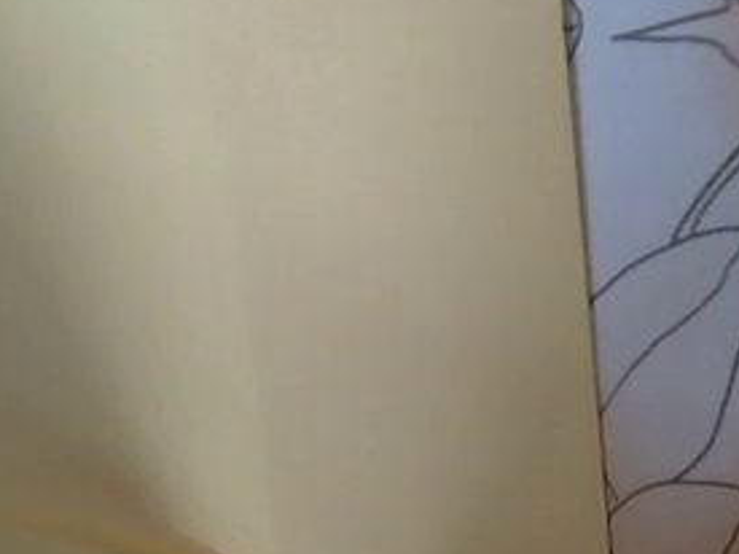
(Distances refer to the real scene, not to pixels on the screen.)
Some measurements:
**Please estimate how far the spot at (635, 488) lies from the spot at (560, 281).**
approx. 1.5 cm

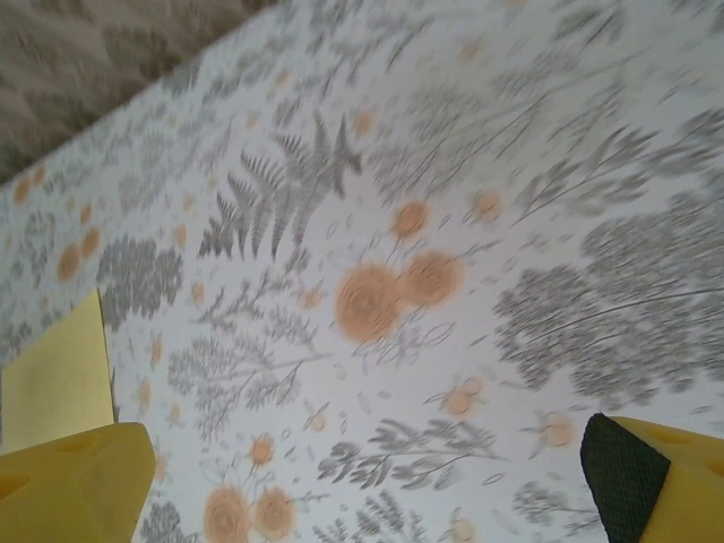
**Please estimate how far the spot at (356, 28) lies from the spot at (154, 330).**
approx. 28.4 cm

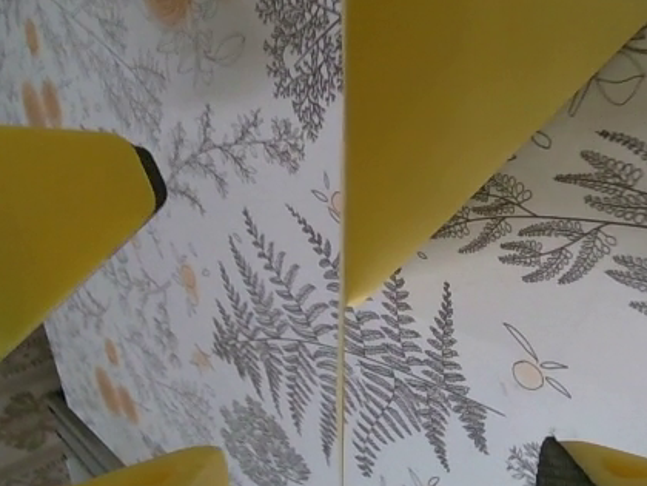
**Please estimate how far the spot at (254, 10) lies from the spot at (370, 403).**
approx. 13.1 cm

